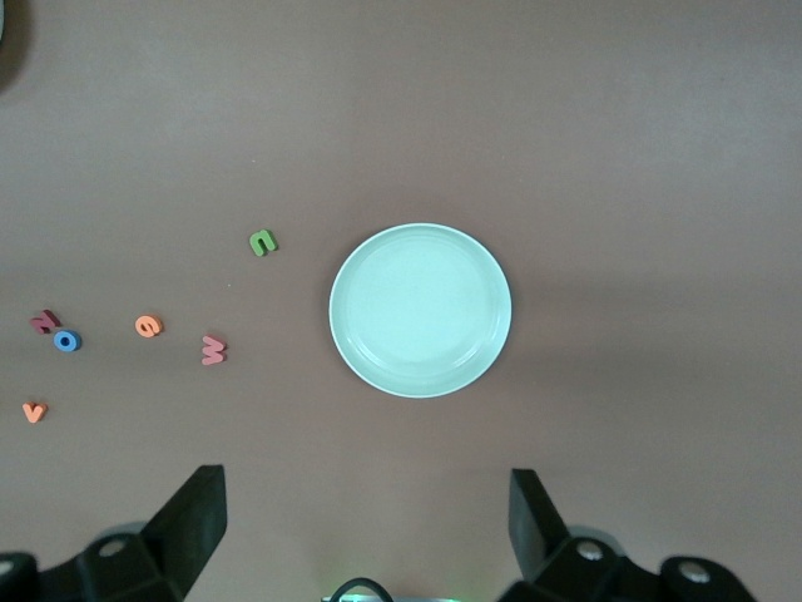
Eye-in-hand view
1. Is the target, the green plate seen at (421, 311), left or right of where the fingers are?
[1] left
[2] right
2
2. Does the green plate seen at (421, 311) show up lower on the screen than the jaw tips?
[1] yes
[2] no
2
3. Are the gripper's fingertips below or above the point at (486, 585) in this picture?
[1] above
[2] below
1
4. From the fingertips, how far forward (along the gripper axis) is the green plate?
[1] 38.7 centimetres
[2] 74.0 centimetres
1
